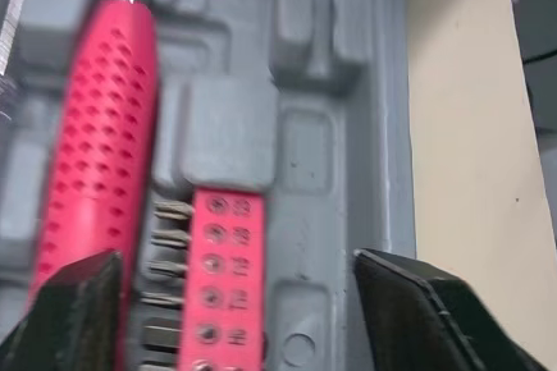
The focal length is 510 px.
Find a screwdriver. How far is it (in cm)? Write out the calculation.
Pixel: (100, 169)
Edge pixels: (51, 172), (147, 183)
Size in the image = sqrt((147 - 51)^2 + (183 - 172)^2) = 97 px
True size ≈ 2.2 cm
Distance = focal length * true size / size in the image = 510 * 2.2 / 97 = 11.6 cm
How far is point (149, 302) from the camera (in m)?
0.11
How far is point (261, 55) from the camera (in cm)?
14.1
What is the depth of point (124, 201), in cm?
11.4
